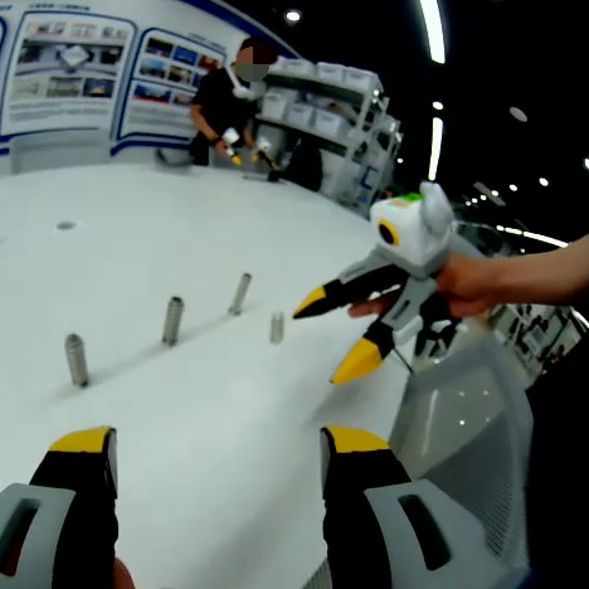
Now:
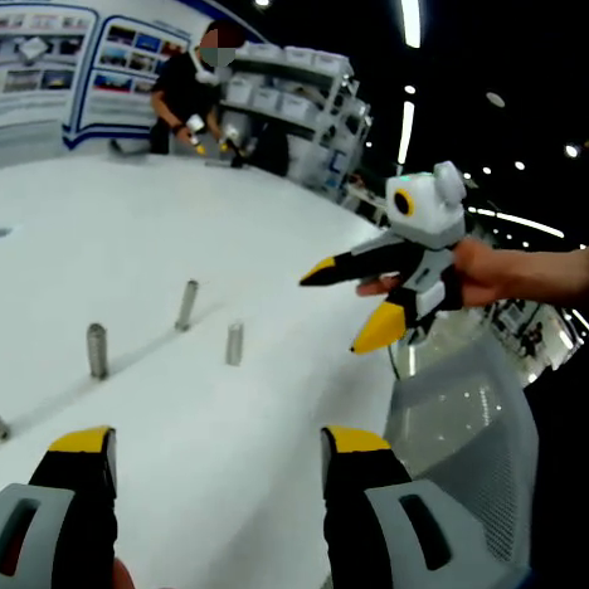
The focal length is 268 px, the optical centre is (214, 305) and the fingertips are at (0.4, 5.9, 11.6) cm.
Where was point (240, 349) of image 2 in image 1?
[281, 334]
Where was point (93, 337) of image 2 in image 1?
[173, 307]
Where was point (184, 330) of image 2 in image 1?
[236, 314]
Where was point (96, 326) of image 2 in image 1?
[175, 299]
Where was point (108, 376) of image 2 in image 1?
[176, 343]
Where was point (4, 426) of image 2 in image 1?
[86, 375]
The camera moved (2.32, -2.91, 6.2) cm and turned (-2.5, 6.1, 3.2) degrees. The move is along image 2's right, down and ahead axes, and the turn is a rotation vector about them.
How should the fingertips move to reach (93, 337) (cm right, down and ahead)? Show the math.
Match in image 1: (173, 307)
Lens distortion: too large to triangulate
Depth by eye ≈ 18.1 cm
Right of the camera ≈ -8.8 cm
Down from the camera ≈ 2.4 cm
Offset = (right, down, depth) − fingertips = (-8.8, 2.4, 18.1) − (0.4, 5.9, 11.6) = (-9.2, -3.5, 6.5) cm
Between the fingers? no
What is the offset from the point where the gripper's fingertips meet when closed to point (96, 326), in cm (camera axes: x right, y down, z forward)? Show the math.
Match in image 1: (175, 299)
Lens distortion: too large to triangulate
Depth by eye ≈ 18.2 cm
Right of the camera ≈ -8.6 cm
Down from the camera ≈ 1.5 cm
Offset = (right, down, depth) − fingertips = (-8.6, 1.5, 18.2) − (0.4, 5.9, 11.6) = (-9.0, -4.4, 6.6) cm
Between the fingers? no
